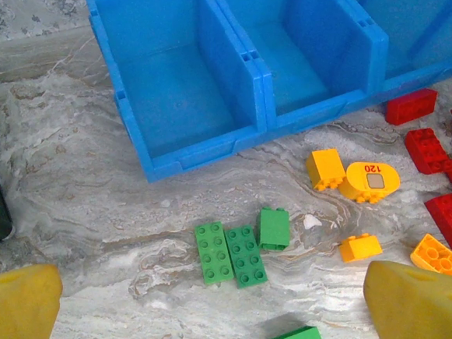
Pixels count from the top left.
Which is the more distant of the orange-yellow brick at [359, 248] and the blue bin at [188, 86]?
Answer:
The blue bin
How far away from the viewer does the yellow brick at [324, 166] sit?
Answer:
0.370 meters
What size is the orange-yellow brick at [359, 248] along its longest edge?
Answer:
0.042 meters
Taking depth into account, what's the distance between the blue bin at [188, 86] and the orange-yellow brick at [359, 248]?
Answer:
0.311 meters
